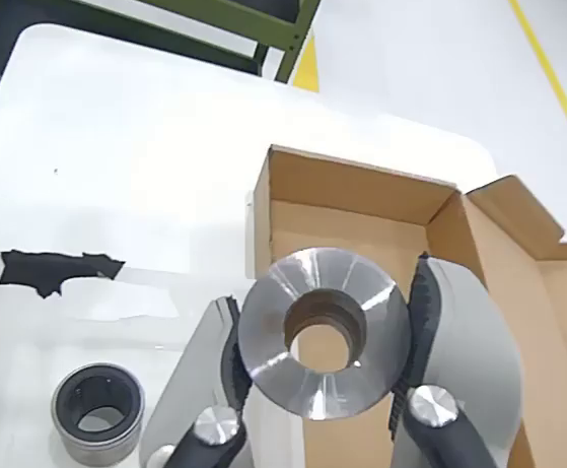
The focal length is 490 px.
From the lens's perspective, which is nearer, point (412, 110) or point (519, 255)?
point (519, 255)

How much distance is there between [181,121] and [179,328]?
251mm

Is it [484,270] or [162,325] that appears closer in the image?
[162,325]

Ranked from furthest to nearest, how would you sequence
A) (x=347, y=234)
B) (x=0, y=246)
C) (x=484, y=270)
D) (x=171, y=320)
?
(x=347, y=234) → (x=484, y=270) → (x=0, y=246) → (x=171, y=320)

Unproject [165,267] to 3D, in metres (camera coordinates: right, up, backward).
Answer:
(-0.105, -0.029, -0.436)

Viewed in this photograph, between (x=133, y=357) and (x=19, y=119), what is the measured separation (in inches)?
10.15

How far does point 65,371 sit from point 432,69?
6.139 ft

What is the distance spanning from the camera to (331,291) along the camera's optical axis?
11.5 centimetres

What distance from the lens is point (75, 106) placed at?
0.51m

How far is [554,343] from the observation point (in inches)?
19.87

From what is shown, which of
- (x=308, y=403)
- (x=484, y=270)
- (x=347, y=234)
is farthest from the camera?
(x=347, y=234)

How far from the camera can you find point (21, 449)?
0.33 meters

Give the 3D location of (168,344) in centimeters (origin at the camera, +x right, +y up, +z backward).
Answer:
(-9.5, -8.9, -39.5)

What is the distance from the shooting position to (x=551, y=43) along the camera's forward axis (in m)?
2.47

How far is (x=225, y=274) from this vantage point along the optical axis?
448 millimetres

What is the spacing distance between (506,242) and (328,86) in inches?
48.29

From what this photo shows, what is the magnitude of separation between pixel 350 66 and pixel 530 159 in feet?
2.48

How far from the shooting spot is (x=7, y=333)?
1.188 feet

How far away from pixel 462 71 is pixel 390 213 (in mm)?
1695

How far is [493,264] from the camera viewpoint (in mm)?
473

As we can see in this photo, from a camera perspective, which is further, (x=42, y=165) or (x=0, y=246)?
(x=42, y=165)

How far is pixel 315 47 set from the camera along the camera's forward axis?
176.8cm

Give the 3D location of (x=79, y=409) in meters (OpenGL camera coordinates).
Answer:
(-0.131, -0.111, -0.309)
